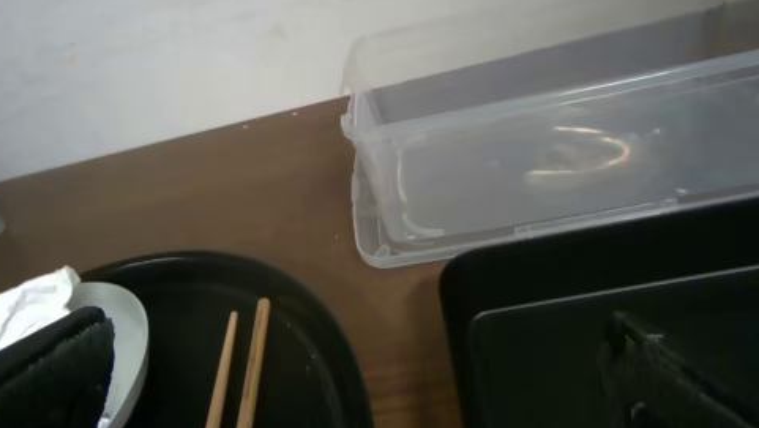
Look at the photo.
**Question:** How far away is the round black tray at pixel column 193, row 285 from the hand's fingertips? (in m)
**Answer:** Measured at the fingertips, my distance to the round black tray at pixel column 193, row 285 is 0.317 m.

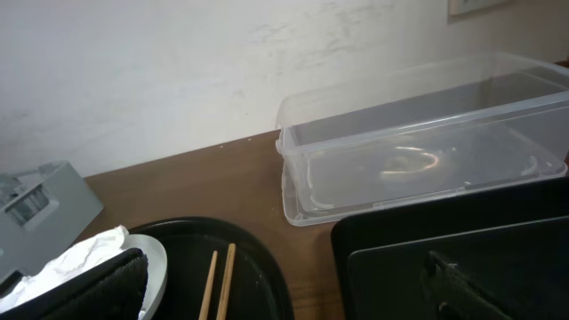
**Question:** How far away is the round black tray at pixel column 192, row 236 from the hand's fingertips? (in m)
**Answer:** Measured at the fingertips, my distance to the round black tray at pixel column 192, row 236 is 0.317 m.

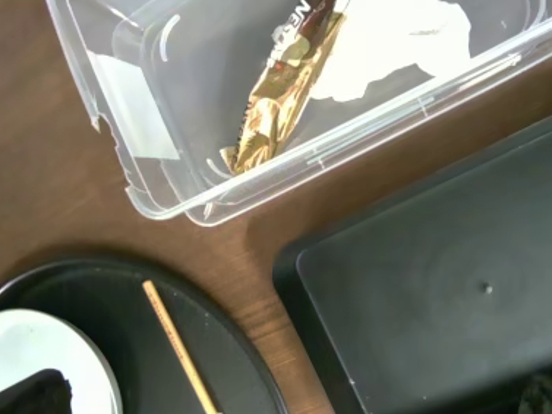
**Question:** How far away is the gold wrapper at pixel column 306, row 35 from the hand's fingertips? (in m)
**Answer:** Measured at the fingertips, my distance to the gold wrapper at pixel column 306, row 35 is 0.258 m.

